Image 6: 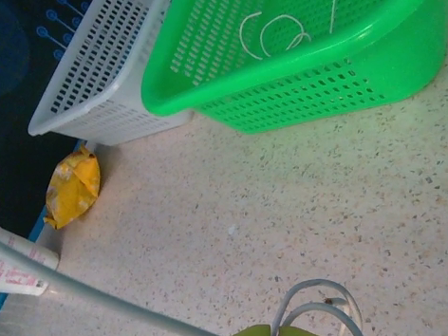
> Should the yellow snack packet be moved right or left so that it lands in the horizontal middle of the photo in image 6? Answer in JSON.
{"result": "right"}
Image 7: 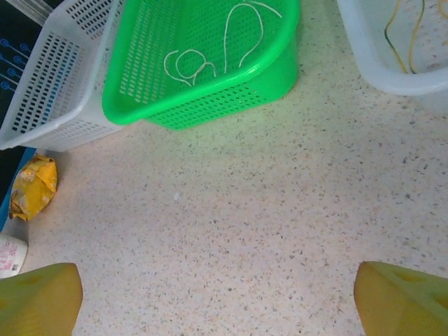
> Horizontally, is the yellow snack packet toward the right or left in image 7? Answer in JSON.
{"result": "left"}
